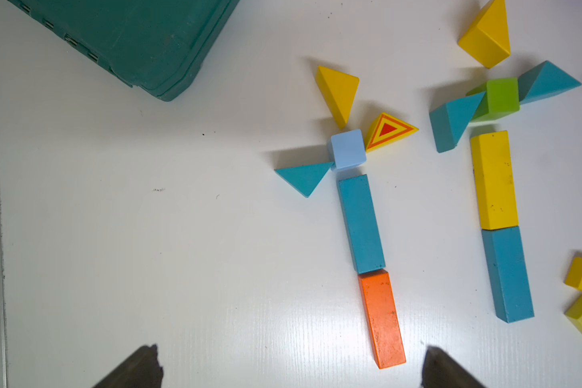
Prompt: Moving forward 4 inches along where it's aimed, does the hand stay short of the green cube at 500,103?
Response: Yes

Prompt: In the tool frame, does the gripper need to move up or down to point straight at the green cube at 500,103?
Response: To aim directly at the green cube at 500,103, the end effector must shift, in its own frame, up.

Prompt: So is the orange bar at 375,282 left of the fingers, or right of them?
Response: The side of the gripper that the orange bar at 375,282 is on is the right.

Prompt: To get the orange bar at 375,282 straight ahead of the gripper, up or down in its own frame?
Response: In the gripper's frame, the vertical direction toward the orange bar at 375,282 is down.

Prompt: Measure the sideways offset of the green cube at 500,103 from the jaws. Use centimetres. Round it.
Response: The lateral offset of the green cube at 500,103 from the gripper fingertips is 20 centimetres right.

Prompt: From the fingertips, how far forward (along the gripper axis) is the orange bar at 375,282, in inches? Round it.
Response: The approach depth from the fingertips to the orange bar at 375,282 is about 6 inches.

